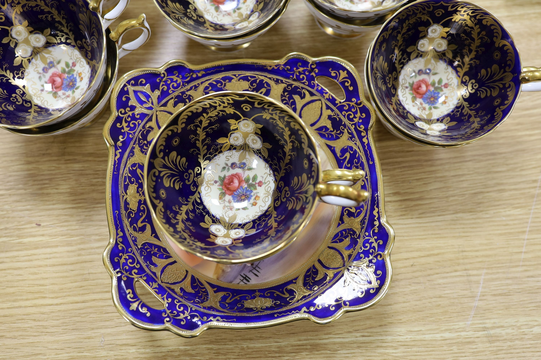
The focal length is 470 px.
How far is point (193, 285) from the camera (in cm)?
27.8
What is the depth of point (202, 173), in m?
0.296
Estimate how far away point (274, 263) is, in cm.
28.2
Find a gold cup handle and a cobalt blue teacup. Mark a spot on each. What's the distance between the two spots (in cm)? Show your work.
Gold cup handle: at (341, 188), depth: about 24.5 cm
Cobalt blue teacup: at (239, 177), depth: about 29.9 cm
Offset in the image plane: about 5.7 cm
Depth offset = 29.9 - 24.5 = 5.4 cm
Total distance = sqrt(offset in the image plane^2 + depth offset^2) = sqrt(5.7^2 + 5.4^2) = 7.9 cm
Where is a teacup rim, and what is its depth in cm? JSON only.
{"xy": [227, 260], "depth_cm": 25.5}
